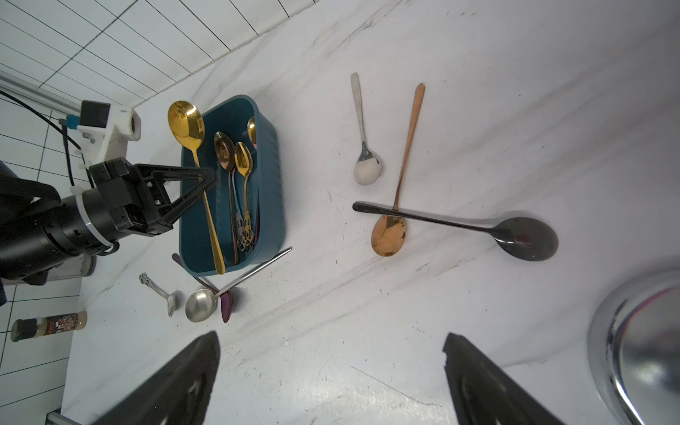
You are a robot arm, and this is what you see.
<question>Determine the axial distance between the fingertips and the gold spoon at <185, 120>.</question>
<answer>28.1 centimetres.</answer>
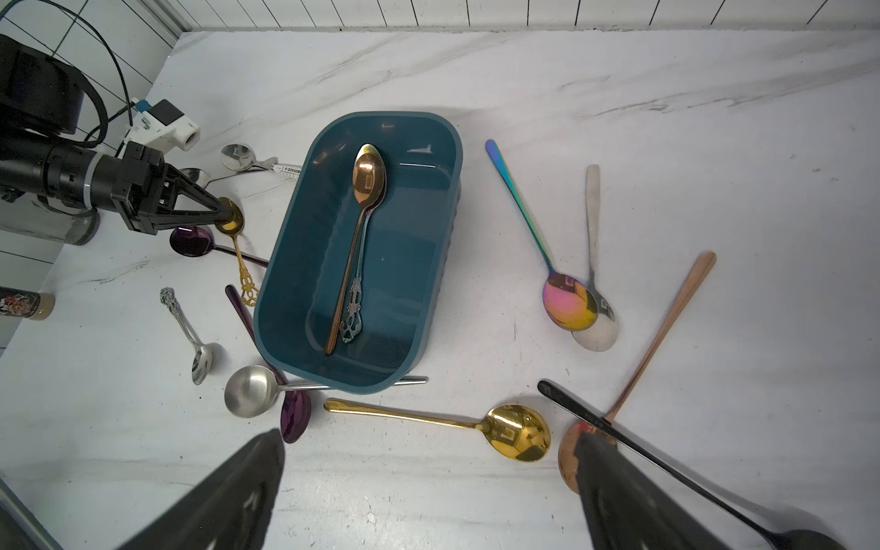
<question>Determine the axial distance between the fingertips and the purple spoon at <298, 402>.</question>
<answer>15.8 centimetres.</answer>
